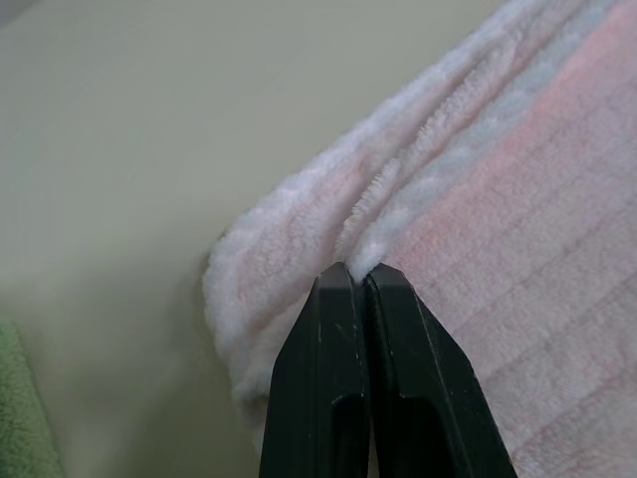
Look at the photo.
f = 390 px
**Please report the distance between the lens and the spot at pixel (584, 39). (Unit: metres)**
Around 0.116 m.

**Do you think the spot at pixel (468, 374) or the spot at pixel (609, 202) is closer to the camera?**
The spot at pixel (468, 374).

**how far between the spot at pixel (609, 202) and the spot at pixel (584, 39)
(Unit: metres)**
Around 0.053 m.

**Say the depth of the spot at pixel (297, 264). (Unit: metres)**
Around 0.106 m.

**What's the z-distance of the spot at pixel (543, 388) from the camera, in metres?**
Around 0.082 m.

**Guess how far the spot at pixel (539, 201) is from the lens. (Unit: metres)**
Around 0.103 m.

